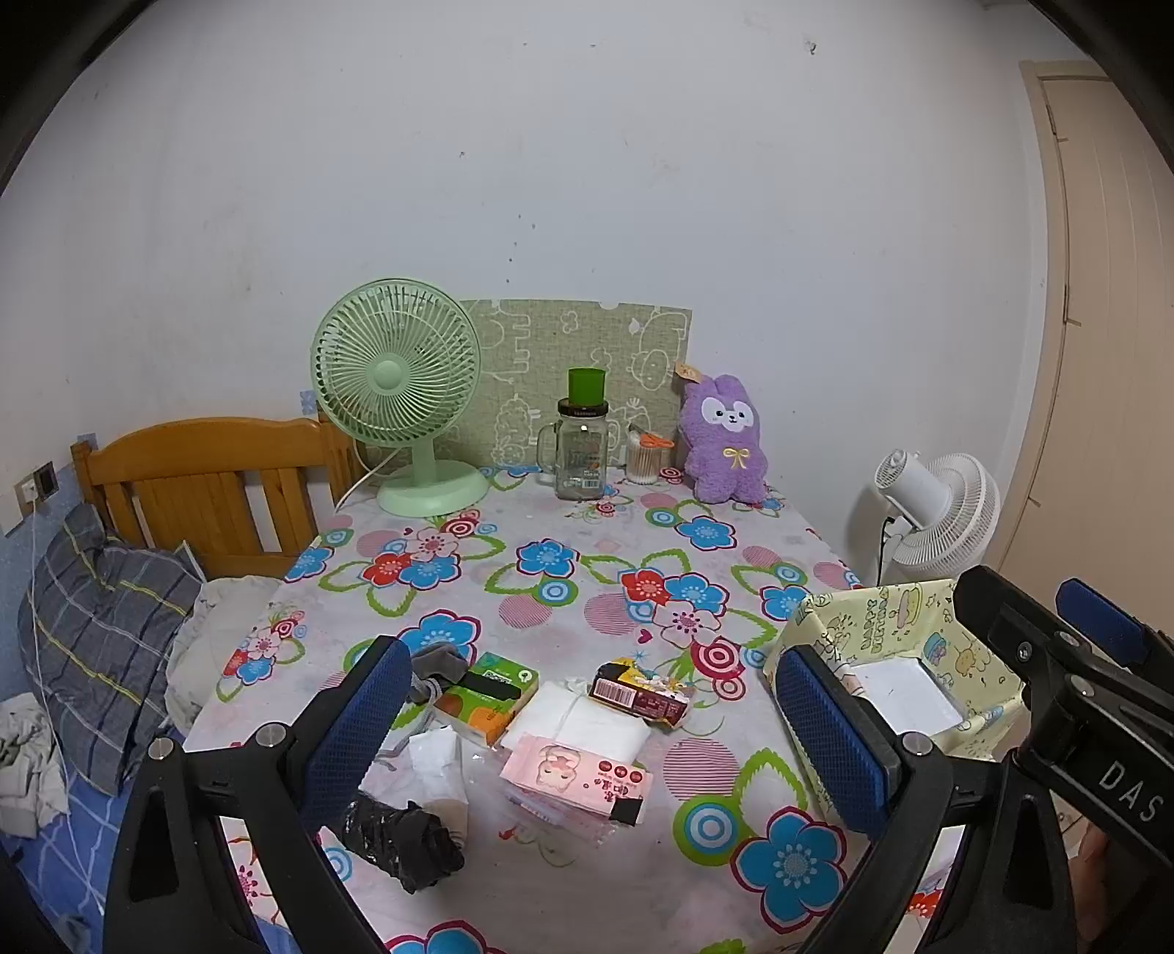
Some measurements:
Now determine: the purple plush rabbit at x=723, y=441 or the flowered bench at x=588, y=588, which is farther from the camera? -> The purple plush rabbit.
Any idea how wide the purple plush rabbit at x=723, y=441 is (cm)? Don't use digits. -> Fourteen centimetres.
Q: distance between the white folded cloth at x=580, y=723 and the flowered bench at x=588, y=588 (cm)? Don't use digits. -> Twenty centimetres.
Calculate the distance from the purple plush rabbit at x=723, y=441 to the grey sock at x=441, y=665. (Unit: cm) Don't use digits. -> Fifty-two centimetres.
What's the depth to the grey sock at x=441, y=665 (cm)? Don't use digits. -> Thirty-two centimetres.
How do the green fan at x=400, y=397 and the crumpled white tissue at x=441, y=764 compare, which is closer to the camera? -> The crumpled white tissue.
